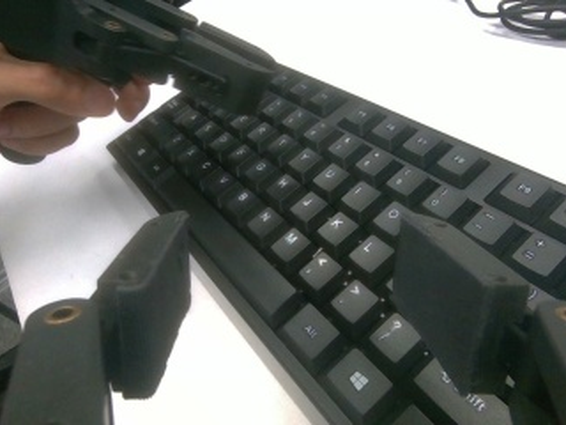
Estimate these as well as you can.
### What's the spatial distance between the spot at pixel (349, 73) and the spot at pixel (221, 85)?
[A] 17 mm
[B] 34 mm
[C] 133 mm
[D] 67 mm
[C]

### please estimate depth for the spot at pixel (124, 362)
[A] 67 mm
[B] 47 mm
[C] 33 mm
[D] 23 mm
[A]

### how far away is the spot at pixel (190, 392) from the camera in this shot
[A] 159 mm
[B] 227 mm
[A]

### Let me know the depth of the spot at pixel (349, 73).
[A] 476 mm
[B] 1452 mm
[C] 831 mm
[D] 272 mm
[D]

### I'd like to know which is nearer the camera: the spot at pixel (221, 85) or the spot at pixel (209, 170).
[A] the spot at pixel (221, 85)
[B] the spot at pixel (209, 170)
[A]

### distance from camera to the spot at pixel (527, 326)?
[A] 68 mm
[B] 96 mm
[A]

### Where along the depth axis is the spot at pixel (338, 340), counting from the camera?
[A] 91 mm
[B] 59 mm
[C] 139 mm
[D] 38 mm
[C]

